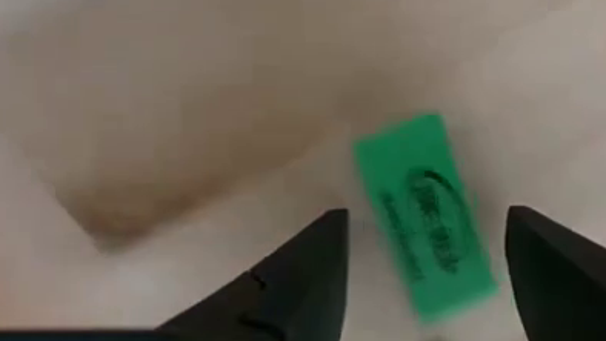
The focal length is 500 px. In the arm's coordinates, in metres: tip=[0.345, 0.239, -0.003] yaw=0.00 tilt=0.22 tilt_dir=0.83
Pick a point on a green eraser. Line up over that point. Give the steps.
Green eraser: at (425, 215)
Going straight down, the gripper lands at: (426, 226)
Error right in the image: about 0.000 m
Error up in the image: about 0.003 m
Image right, in the arm's axes = (cos(yaw), sin(yaw)) = (cos(0.00), sin(0.00)) = (1.000, 0.000)
Image up, in the arm's axes = (-sin(yaw), cos(yaw)) = (0.000, 1.000)
Move = error right * image right + error up * image up = 0.000 * (1.000, 0.000) + 0.003 * (0.000, 1.000) = (0.000, 0.003) m
Target = tip + move = (0.345, 0.239) + (0.000, 0.003) = (0.345, 0.242) m
Distance to move = sqrt(0.000^2 + 0.003^2) = 0.003 m
Lined up before moving (within 0.02 m)? 0.003 < 0.02, so yes
